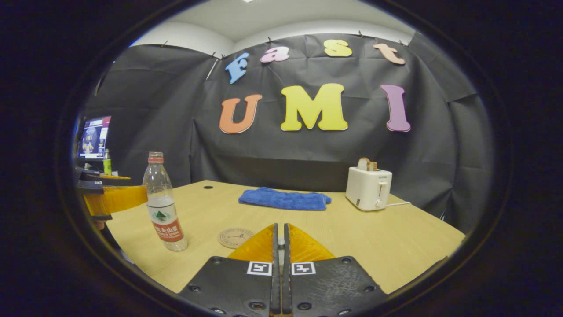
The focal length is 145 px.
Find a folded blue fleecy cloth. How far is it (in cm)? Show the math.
Position in the image: (283, 199)
Opposite edges: (241, 194), (327, 203)
Span in pixels = √((327 − 241)² + (203 − 194)²) = 86 px
True span ≈ 36.2 cm
Depth = focal length × true span ÷ span in pixels = 145 × 36.2 ÷ 86 = 61.0 cm
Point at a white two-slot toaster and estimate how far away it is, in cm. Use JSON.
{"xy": [366, 188], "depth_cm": 44.6}
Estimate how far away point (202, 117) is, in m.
0.926
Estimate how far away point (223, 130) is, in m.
0.915
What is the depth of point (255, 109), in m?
0.838
